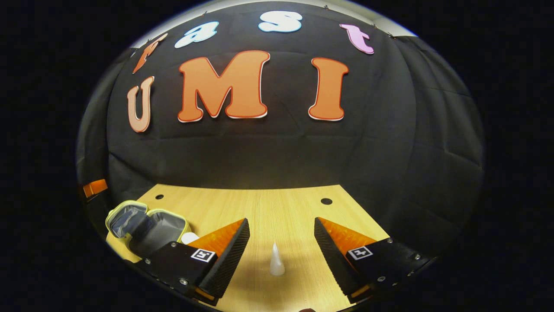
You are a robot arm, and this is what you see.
How far is it from the spot at (323, 125) over to the spot at (183, 81)? Reply in plain English. Measured in 3D, the distance from the spot at (323, 125) to the spot at (183, 81) is 62.2 cm.
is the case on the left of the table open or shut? It's open, with its lid tipped back.
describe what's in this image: A fisheye view past two black and orange gripper fingers shows a wooden table with a small whitish cone-shaped object and a yellow-edged grey case, in front of a black cloth backdrop with colourful letters on it.
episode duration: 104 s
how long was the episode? 104 s
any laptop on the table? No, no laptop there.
Report the point-to-point distance between the counter seen at (277, 208) and the spot at (335, 182). Reply in plain English. A string stretched from the counter seen at (277, 208) to the spot at (335, 182) would measure 35.3 cm.
Relative to the camera, is the spot at (335, 182) nearer than the spot at (323, 125)? no
